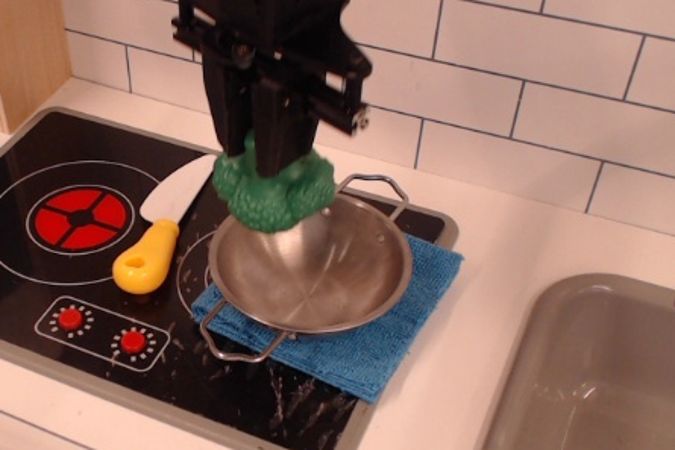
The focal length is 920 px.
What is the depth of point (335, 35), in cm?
34.4
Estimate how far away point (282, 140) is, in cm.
36.6
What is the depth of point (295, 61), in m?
0.352
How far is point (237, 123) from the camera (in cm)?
39.3
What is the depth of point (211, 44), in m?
0.369
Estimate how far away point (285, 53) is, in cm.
34.0
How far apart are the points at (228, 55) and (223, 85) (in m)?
0.012
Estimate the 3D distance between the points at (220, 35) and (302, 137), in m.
0.054
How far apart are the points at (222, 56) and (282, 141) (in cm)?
4.2
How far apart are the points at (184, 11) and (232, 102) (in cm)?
4.4
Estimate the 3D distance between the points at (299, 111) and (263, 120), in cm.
1.5
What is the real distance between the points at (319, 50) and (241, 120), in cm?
6.5
